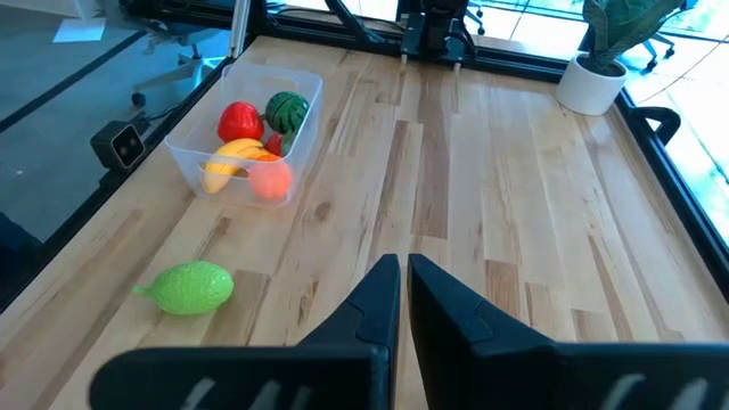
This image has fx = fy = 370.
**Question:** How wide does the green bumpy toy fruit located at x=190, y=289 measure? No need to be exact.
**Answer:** 0.04 metres

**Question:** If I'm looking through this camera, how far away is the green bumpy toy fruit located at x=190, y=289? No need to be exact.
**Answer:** 0.32 metres

